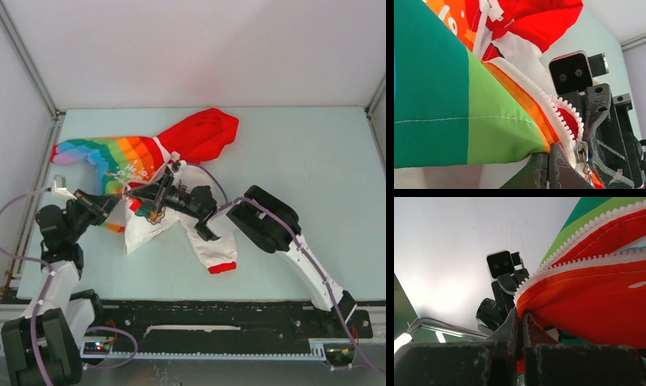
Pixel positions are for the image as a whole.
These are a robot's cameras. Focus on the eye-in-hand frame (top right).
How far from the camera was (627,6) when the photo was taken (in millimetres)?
785

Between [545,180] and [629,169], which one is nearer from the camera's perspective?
[545,180]

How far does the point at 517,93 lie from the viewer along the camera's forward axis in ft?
0.496

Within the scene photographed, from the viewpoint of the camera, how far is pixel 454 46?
0.455ft

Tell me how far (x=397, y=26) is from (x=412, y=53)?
0.014 m

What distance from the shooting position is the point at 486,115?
0.424 feet

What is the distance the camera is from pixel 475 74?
135 millimetres

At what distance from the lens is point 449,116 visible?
13.0 cm

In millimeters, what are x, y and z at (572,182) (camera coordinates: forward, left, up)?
(87, -17, -29)

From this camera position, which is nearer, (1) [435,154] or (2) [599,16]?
(1) [435,154]

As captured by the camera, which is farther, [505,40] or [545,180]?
[505,40]

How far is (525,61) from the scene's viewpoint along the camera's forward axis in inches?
15.38

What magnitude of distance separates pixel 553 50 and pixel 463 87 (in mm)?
420

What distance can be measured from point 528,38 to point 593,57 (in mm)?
152

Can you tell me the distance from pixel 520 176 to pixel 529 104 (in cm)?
5.8

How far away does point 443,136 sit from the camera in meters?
0.130

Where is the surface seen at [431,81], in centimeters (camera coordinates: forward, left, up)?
(13.3, 4.0, 0.6)
